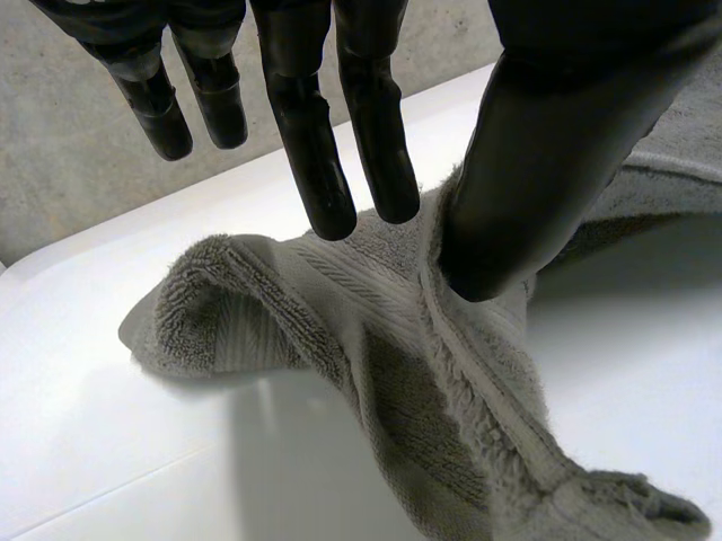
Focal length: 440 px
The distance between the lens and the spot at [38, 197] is 62.0 cm.
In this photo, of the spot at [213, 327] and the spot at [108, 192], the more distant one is the spot at [108, 192].
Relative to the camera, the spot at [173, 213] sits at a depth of 58.1 cm.
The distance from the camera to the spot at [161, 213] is 59.9 cm.
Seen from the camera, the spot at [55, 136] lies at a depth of 59.6 cm.
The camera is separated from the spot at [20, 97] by 56.5 cm.
